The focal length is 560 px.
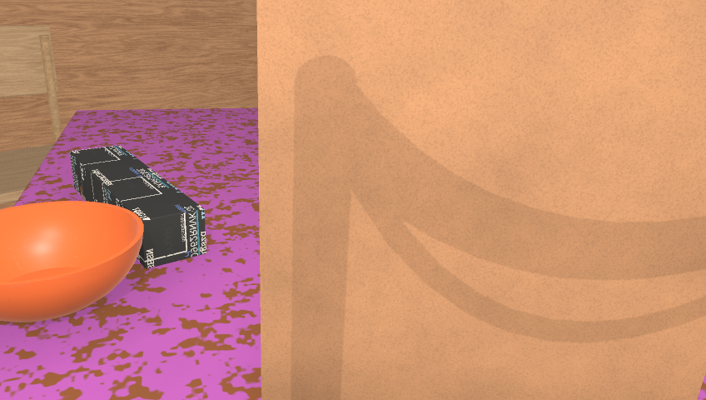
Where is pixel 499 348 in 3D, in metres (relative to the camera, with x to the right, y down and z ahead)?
(0.065, 0.067, 0.252)

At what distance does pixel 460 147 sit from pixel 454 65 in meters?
0.03

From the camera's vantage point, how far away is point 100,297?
0.33 metres

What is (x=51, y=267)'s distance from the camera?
0.38 m

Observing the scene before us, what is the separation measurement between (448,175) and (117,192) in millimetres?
297

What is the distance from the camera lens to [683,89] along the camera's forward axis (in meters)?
0.21

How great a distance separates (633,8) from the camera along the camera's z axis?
0.652ft

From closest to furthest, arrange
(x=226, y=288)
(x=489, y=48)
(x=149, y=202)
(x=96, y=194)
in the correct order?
(x=489, y=48) < (x=226, y=288) < (x=149, y=202) < (x=96, y=194)

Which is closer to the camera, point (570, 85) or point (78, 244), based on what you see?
point (570, 85)

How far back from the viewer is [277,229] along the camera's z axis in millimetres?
237

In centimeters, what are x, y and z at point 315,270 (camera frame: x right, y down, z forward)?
(-1.6, 3.0, 24.3)

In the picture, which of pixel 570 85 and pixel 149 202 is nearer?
pixel 570 85

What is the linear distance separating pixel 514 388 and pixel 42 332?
0.849 ft

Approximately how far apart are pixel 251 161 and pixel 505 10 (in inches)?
18.52

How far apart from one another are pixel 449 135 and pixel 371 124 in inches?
1.21

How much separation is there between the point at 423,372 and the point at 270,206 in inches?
4.13

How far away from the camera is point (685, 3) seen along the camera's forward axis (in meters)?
0.20

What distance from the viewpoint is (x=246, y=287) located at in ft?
1.24

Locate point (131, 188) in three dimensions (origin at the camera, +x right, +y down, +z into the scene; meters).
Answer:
(-0.171, -0.009, 0.435)

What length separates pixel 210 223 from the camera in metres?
0.47

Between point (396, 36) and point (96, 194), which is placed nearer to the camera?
point (396, 36)

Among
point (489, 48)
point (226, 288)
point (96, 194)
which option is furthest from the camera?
point (96, 194)

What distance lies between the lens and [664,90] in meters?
0.21
